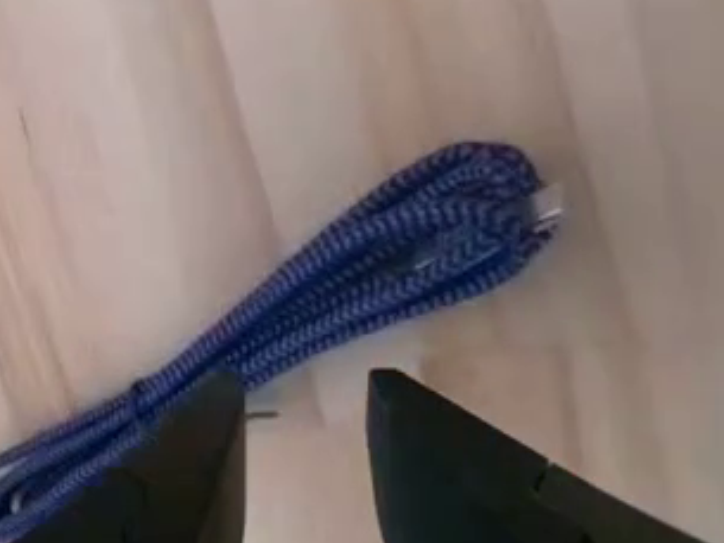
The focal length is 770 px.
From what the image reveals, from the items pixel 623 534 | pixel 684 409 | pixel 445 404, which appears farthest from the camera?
pixel 684 409

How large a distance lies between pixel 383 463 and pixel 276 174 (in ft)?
0.22

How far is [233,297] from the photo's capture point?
6.11 inches

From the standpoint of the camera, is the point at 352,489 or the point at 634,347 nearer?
the point at 634,347

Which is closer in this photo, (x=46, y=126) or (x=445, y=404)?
(x=445, y=404)

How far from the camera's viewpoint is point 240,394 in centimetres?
9.6

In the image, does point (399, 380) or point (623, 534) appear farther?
point (399, 380)

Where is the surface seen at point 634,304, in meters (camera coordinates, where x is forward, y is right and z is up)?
(0.129, 0.042, -0.005)

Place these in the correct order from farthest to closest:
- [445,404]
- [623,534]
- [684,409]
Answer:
[684,409], [445,404], [623,534]

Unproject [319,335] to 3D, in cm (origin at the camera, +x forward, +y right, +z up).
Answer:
(13.8, -0.8, -1.1)

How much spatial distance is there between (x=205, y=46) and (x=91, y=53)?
2.8cm

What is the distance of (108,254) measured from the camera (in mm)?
164

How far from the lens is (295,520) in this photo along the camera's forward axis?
0.16m

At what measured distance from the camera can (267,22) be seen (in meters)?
0.14

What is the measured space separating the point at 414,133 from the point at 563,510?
80 mm

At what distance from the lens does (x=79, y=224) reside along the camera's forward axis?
0.17m

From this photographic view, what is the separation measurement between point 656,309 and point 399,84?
0.06 metres

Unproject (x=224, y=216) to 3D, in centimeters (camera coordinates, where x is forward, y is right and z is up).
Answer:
(15.2, -2.8, 1.1)

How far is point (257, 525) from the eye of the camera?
0.550ft

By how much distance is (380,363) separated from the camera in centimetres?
14.7

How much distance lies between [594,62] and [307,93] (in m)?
0.05

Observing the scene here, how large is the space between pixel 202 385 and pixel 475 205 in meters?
0.05

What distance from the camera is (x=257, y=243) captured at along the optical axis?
0.15 m
